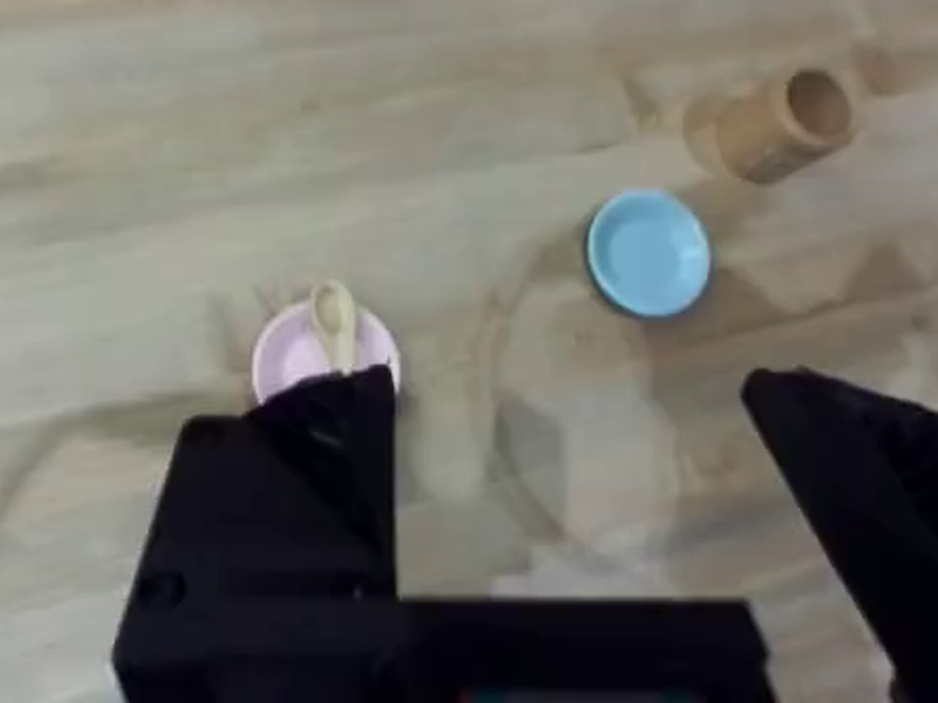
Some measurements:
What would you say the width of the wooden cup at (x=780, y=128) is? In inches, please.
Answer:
Maybe 2.1 inches.
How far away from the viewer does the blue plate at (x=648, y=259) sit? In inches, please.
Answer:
I'd estimate 18.5 inches.
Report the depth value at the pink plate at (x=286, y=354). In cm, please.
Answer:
Maybe 41.2 centimetres.
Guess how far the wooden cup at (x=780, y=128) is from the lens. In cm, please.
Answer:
44.8 centimetres or so.
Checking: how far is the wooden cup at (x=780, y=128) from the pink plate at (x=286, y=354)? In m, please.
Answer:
I'd say 0.313 metres.
